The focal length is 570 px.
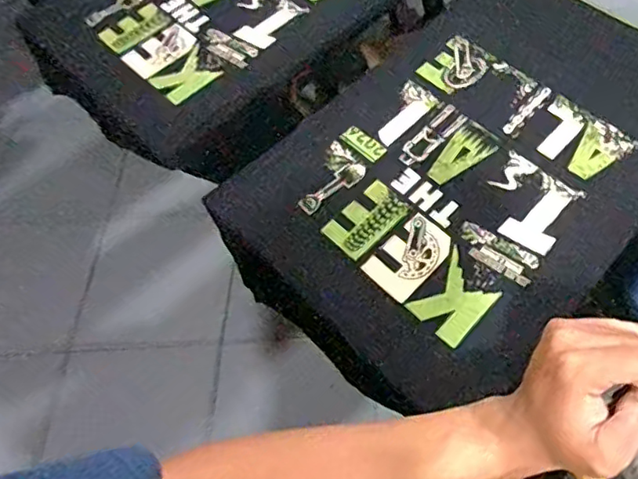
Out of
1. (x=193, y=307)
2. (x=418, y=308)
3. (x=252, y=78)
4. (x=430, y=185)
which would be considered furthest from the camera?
(x=193, y=307)

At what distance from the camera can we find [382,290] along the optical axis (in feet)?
2.051

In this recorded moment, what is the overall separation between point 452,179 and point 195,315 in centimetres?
113.6

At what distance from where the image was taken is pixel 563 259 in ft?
1.970

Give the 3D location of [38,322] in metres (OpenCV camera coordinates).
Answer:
(-0.784, 0.225, 1.858)

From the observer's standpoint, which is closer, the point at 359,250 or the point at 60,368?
the point at 359,250

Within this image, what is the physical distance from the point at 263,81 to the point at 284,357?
2.902 ft

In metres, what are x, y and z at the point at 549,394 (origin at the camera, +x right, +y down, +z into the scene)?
(0.144, 0.096, 0.349)

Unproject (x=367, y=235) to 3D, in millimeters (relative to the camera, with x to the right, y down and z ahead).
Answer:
(58, -6, 654)

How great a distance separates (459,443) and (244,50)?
0.629 m

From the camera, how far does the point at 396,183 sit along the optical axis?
68.2cm

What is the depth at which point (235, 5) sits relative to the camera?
2.914ft

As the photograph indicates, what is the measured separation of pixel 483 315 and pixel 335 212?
0.677 ft

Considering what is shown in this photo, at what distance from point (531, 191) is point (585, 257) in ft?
0.329

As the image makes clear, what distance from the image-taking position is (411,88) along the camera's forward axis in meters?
0.737

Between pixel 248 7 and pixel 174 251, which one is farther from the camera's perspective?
pixel 174 251

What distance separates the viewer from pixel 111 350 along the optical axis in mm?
1703

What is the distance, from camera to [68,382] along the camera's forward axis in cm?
171.2

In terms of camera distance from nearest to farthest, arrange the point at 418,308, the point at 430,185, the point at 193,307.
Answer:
the point at 418,308 < the point at 430,185 < the point at 193,307

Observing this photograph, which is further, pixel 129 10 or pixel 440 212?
pixel 129 10

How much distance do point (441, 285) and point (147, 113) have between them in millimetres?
476

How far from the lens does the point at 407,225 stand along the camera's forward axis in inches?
25.69

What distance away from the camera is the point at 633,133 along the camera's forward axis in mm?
659
